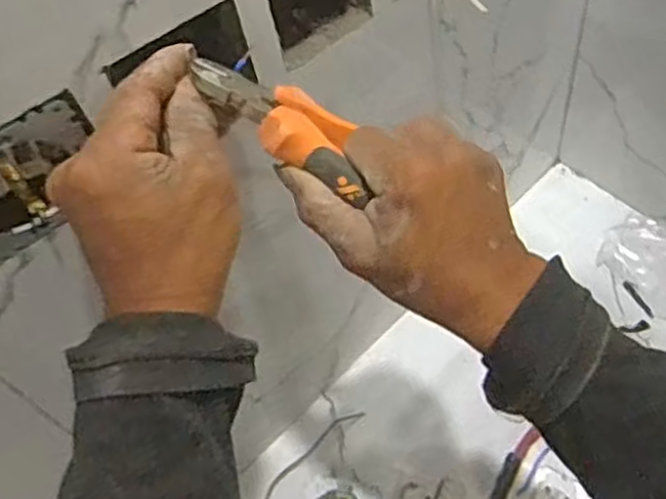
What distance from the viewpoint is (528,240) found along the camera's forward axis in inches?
33.24

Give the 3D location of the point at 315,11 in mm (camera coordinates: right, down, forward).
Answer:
(-11, -154, 440)

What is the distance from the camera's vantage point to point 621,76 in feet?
2.322

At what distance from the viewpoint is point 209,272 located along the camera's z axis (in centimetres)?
35.1

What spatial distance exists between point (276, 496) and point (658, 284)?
0.467m

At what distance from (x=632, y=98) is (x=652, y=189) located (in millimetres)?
132

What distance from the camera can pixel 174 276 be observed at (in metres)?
0.342

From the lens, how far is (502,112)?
679 mm

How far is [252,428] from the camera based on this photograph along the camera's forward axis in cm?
72.4

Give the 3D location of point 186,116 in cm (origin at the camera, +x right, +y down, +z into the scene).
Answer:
(-6.9, -6.8, 35.4)

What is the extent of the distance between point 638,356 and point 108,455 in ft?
0.809

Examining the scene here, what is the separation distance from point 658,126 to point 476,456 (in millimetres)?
397

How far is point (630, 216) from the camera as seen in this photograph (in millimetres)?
833

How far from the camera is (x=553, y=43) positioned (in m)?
0.680

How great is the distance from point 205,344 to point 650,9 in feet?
1.753

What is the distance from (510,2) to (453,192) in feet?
1.011

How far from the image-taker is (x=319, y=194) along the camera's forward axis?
363 mm

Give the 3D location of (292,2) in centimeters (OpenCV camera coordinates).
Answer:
(-2.5, -15.6, 42.8)
